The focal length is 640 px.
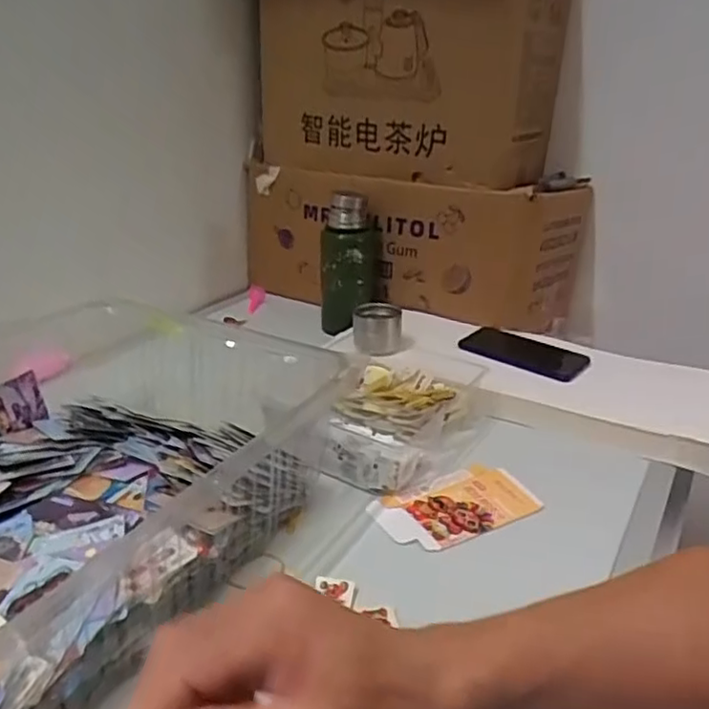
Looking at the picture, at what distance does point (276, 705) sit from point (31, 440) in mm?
454

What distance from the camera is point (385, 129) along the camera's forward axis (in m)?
1.035

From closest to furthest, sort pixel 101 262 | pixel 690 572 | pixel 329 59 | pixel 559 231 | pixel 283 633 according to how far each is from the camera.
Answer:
pixel 283 633 → pixel 690 572 → pixel 329 59 → pixel 559 231 → pixel 101 262

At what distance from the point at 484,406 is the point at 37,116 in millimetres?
975

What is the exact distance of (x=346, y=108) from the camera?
1051mm

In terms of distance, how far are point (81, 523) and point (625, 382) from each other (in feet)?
2.121

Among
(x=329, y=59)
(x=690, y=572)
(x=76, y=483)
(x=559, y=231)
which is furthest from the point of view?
(x=559, y=231)

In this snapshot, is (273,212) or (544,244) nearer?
(544,244)

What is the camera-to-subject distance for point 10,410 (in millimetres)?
637

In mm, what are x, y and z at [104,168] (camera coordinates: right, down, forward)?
(-480, -357, 1238)

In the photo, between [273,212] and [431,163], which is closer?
[431,163]

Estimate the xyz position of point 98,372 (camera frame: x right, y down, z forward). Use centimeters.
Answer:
(-33.9, 2.3, 85.3)

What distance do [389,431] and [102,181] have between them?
85.4cm

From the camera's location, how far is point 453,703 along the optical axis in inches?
10.69

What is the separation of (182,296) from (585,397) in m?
0.900

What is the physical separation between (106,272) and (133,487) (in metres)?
0.908

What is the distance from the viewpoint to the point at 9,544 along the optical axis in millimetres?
454

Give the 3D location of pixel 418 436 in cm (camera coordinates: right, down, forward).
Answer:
(7.0, 9.1, 71.4)

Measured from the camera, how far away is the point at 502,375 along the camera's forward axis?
810mm

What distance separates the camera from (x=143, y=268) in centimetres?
134.3

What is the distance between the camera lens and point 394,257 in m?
1.046

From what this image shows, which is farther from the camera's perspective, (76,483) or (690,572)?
(76,483)

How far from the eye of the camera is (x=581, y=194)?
1.127 m
